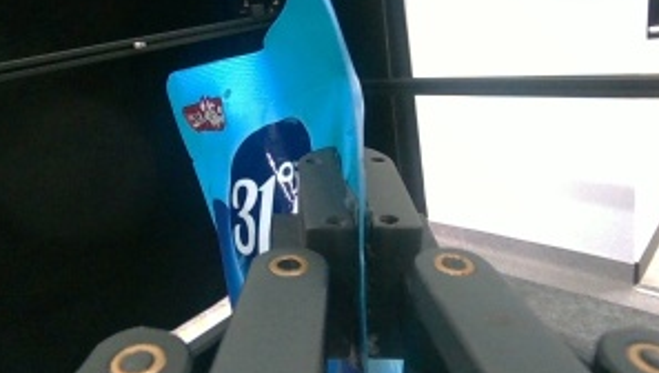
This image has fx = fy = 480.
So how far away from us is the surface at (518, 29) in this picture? 1566mm
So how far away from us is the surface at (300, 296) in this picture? 67mm
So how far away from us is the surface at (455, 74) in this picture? 1768mm
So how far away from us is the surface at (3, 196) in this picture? 1075mm
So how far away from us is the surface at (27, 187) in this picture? 1107mm
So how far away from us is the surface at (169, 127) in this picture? 1327mm
